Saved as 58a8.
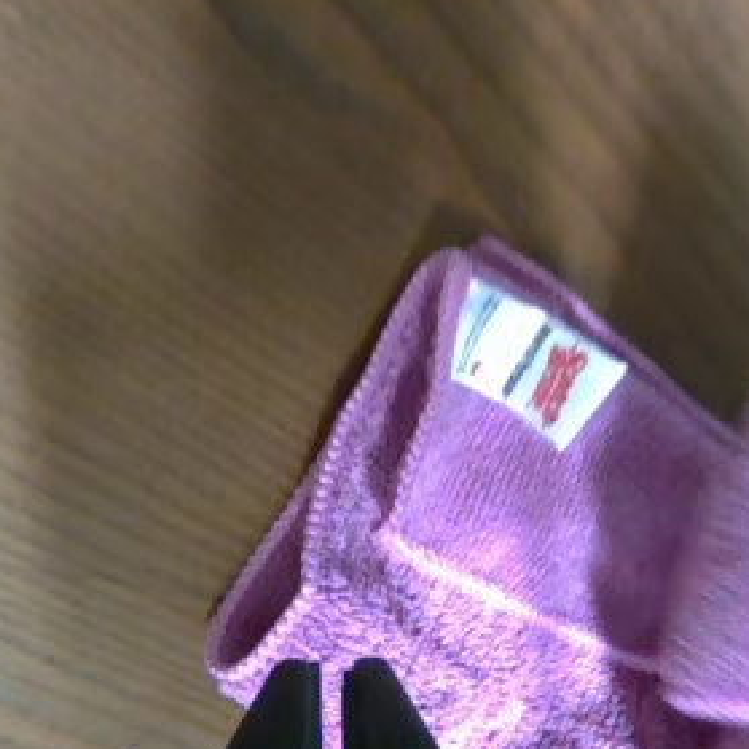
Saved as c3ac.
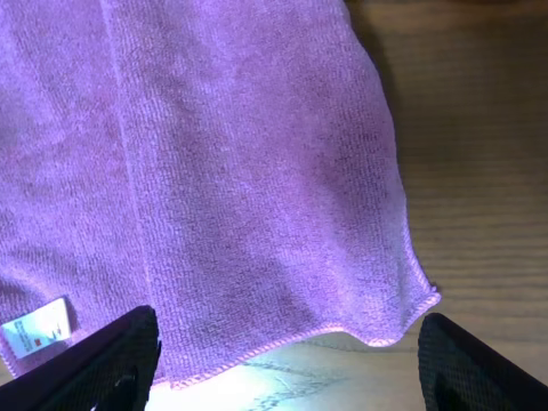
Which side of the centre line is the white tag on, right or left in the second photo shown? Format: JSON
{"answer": "left"}
